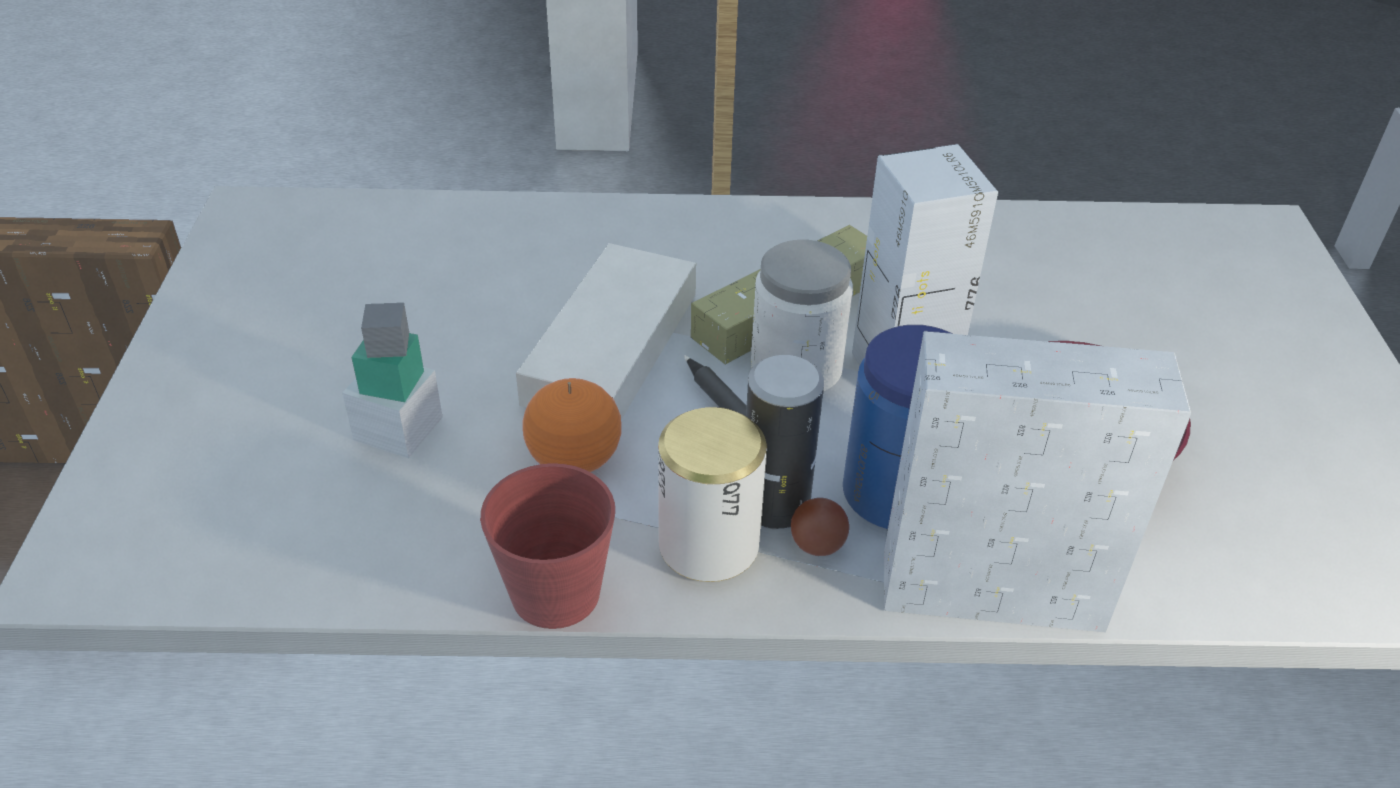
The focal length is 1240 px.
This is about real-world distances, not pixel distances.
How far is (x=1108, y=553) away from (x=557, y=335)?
1.556ft

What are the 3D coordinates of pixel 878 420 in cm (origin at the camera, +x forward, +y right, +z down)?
(86.7, 12.5, 1.9)

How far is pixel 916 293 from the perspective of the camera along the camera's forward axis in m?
0.964

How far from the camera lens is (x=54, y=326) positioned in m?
1.921

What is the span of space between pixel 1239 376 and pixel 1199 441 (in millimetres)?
101

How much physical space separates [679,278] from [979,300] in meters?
0.281

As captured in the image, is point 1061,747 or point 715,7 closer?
point 1061,747

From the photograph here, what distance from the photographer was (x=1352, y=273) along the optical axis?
102.77 inches

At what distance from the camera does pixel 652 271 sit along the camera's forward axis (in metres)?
1.108

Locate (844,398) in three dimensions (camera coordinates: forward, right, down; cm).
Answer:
(104.4, 12.2, 0.4)

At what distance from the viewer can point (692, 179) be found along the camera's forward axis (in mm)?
2831

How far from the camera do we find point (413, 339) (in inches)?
37.48

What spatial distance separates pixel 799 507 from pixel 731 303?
0.776 feet

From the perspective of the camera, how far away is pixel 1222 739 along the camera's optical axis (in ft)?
5.803

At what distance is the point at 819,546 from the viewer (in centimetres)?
89.0

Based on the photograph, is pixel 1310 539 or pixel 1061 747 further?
pixel 1061 747

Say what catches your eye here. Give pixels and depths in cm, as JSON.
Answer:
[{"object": "block", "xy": [389, 372], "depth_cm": 93.7}, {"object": "can", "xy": [710, 493], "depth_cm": 82.8}]

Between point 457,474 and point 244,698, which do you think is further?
point 244,698
